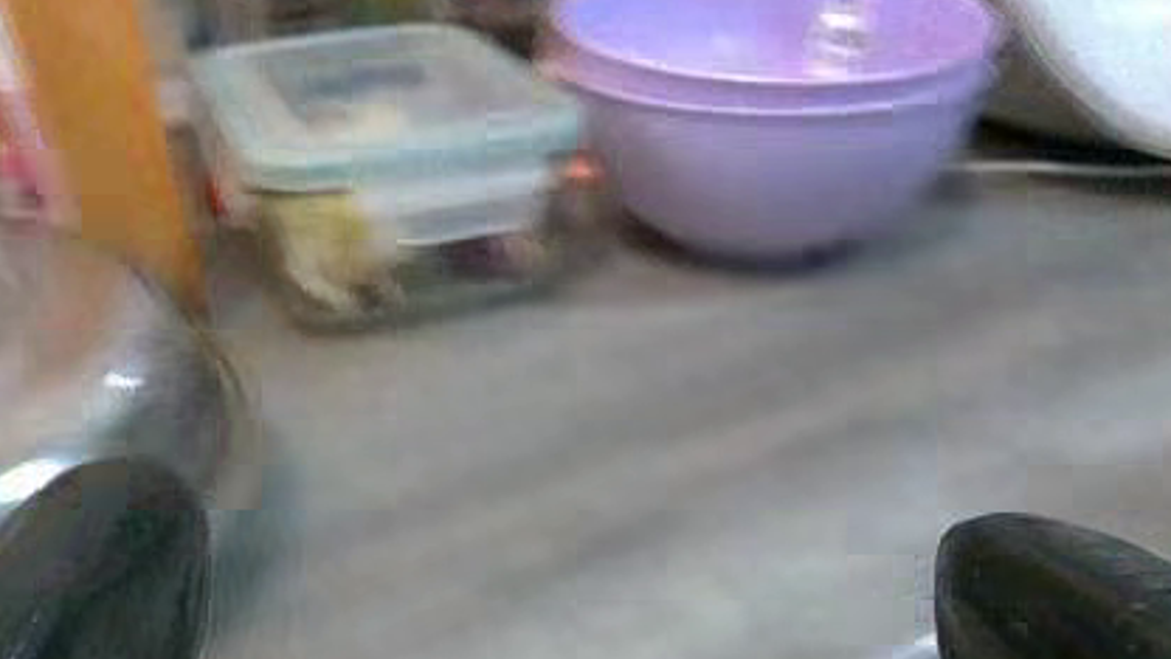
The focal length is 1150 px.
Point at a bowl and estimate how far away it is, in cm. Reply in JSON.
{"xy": [691, 29], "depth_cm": 42.2}
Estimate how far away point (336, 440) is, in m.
0.29
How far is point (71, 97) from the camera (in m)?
0.30
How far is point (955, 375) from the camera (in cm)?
30.8
